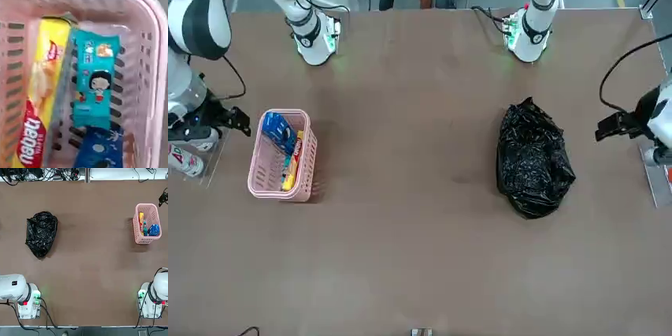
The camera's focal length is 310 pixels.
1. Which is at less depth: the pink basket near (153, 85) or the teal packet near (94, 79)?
pink basket
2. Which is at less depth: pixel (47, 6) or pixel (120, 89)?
pixel (47, 6)
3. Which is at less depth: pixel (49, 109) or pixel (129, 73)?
pixel (49, 109)
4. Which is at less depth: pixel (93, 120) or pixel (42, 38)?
pixel (42, 38)
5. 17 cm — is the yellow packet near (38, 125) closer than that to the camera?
Nope.
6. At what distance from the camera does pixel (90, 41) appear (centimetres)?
39.5
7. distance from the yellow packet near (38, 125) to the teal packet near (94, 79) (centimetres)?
9.3
